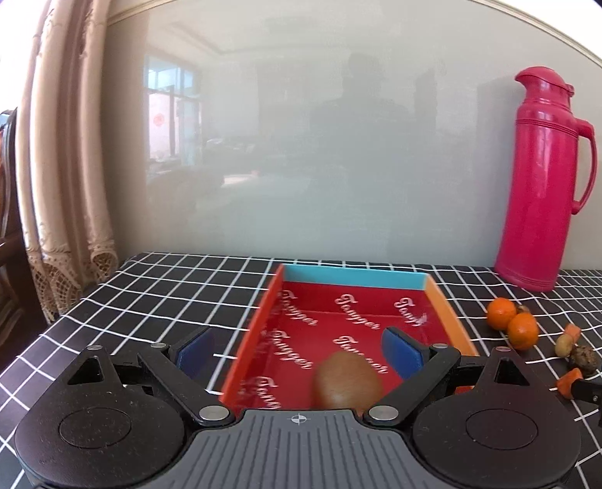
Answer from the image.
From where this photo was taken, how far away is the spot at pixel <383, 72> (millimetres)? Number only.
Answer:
414
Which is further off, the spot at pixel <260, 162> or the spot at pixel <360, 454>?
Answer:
spot at pixel <260, 162>
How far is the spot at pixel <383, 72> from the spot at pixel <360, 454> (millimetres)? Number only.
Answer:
515
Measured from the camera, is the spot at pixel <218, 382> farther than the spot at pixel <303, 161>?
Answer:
No
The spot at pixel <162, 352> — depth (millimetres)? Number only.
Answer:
92
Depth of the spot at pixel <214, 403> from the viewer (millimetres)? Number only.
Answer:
62
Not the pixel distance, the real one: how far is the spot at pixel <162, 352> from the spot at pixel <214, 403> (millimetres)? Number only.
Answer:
42
